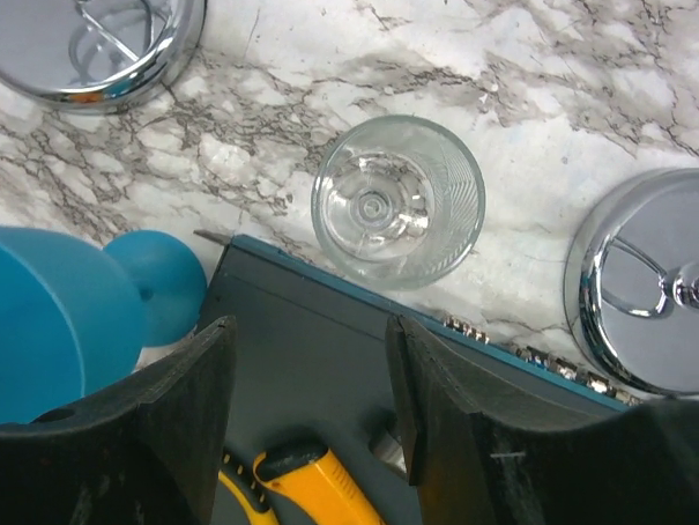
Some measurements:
Would the blue cup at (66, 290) mostly fit inside a crop of the image's left half? yes
Rotate the picture 90 degrees clockwise: which edge, bottom or top, is the blue cup now closer to? top
